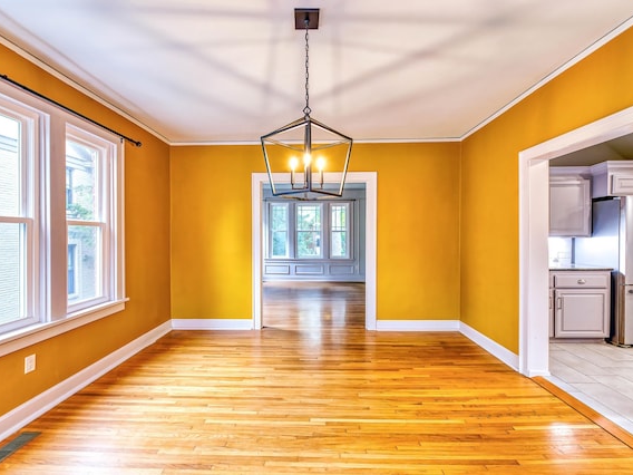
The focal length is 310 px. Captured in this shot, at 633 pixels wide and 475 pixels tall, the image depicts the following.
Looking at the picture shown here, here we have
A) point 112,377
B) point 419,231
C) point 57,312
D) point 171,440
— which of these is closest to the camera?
point 171,440

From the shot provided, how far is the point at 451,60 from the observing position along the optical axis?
7.75 ft

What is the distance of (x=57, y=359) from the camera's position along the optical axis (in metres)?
2.42

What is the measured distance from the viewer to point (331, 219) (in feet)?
29.8

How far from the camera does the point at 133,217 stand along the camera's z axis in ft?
11.4

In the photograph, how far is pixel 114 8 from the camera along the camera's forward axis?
1.77 meters

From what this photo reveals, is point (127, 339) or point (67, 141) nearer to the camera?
point (67, 141)

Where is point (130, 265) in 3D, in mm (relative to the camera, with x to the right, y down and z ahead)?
(-2056, 315, 3427)

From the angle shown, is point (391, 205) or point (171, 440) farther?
point (391, 205)

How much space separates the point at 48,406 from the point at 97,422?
0.50 m

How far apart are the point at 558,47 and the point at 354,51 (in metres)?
1.41

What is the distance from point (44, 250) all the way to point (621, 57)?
13.7 ft

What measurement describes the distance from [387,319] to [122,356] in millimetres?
3232

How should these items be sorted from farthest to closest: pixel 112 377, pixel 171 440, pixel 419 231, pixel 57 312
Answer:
1. pixel 419 231
2. pixel 112 377
3. pixel 57 312
4. pixel 171 440

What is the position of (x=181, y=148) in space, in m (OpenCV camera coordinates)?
(-1.90, -1.24, 4.35)

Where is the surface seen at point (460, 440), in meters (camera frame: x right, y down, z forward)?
(0.93, 1.31, 2.05)

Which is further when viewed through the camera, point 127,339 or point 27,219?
point 127,339

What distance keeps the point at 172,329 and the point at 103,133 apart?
2670 millimetres

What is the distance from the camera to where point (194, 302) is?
4379 millimetres

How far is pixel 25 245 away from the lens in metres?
2.21

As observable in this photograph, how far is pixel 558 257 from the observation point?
433cm

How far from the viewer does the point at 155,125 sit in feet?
12.1

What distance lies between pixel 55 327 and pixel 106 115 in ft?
6.56
